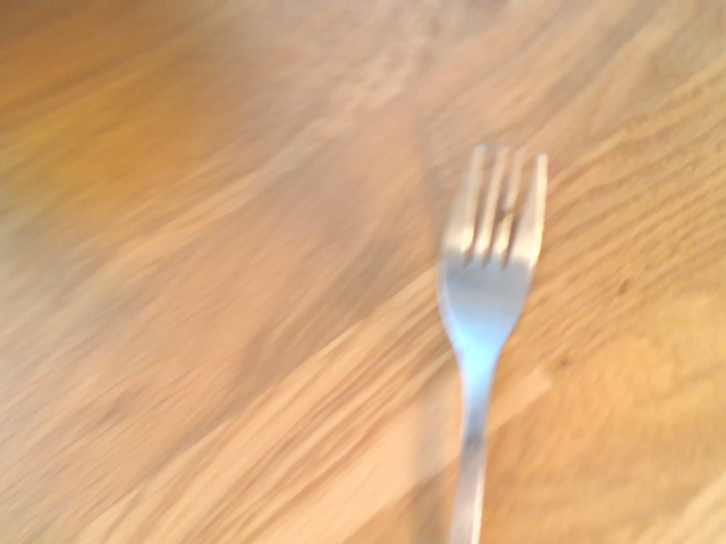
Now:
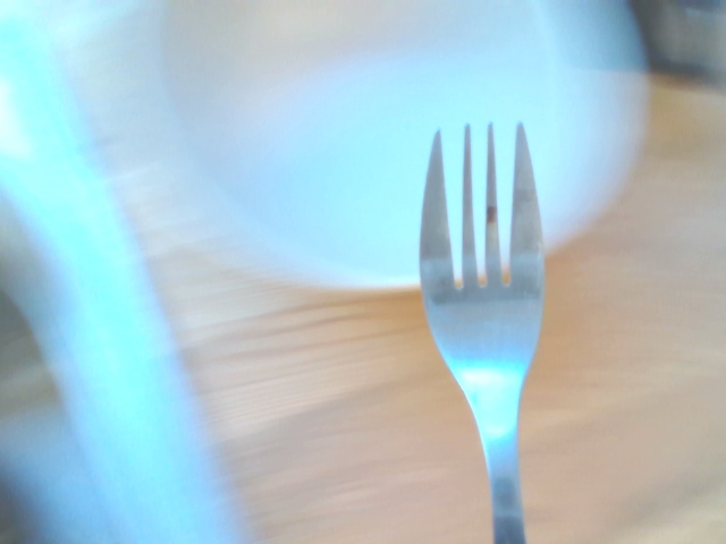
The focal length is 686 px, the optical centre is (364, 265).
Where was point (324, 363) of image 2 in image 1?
out of view
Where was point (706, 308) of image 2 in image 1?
[404, 18]
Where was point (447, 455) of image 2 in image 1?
[71, 318]
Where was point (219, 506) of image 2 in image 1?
out of view
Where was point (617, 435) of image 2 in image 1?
[309, 231]
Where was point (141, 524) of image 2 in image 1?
out of view
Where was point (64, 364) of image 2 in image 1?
out of view
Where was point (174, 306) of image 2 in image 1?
out of view
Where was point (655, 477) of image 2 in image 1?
[368, 276]
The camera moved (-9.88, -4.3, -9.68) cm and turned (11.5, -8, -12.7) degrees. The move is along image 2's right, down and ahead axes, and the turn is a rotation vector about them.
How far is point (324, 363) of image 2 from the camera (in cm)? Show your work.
In image 1: out of view, so can't triangulate
Estimated depth ≈ 31.7 cm
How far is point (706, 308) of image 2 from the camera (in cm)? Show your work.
In image 1: (404, 18)
Lens distortion: small
Corrected for the turn = (404, 18) rotated by (-11.5, 8, 12.7) degrees = (534, 185)
Disparity in x = 534 − 706 = -172 px
Pixels from centre = 534 − 364 = 170 px
Depth = (focal length × move right − pixels from centre × move ahead) ÷ disparity = (686 × (-9.88) − 170 × (-9.68)) ÷ (-172) = (-6777.68 − (-1645.6)) ÷ (-172) = -5132.08 ÷ (-172) = 29.8 cm
